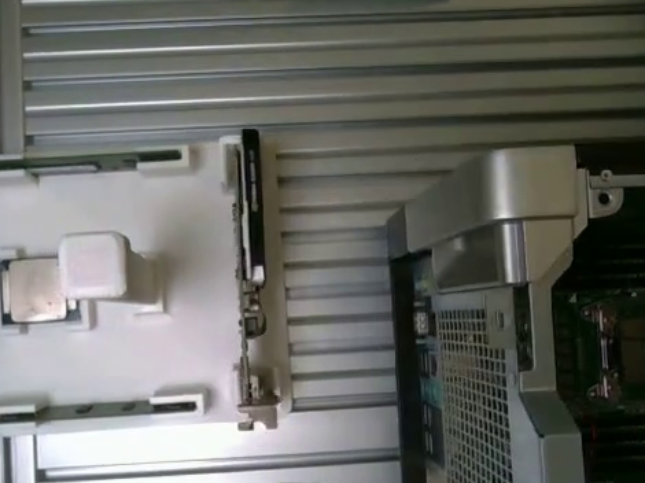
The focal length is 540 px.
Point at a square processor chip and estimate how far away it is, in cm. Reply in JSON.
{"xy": [37, 291], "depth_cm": 36.3}
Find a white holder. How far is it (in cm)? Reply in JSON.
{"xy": [181, 360], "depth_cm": 37.6}
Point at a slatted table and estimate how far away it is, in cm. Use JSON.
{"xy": [373, 44], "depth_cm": 39.6}
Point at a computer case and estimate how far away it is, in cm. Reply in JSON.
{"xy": [483, 222], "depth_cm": 23.0}
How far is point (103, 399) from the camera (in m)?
0.375
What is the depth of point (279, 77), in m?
0.395
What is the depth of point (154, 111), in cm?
39.3
